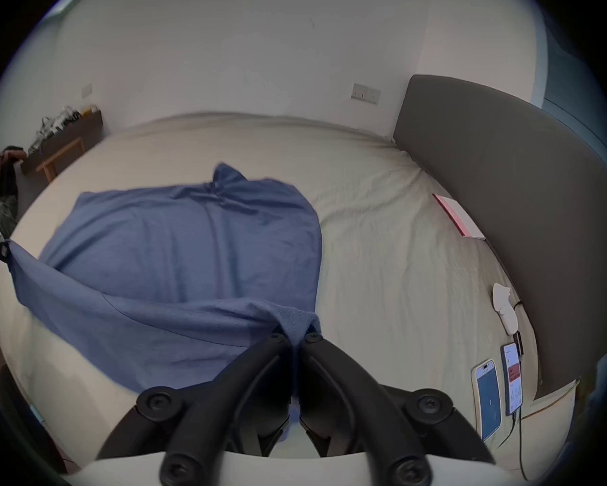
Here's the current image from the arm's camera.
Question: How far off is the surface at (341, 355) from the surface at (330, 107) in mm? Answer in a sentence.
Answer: From the surface at (330, 107) to the surface at (341, 355) it is 1283 millimeters.

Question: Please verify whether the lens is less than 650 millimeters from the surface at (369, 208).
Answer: yes

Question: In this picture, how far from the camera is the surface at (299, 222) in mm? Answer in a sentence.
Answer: The camera sees the surface at (299, 222) at a depth of 342 millimeters.

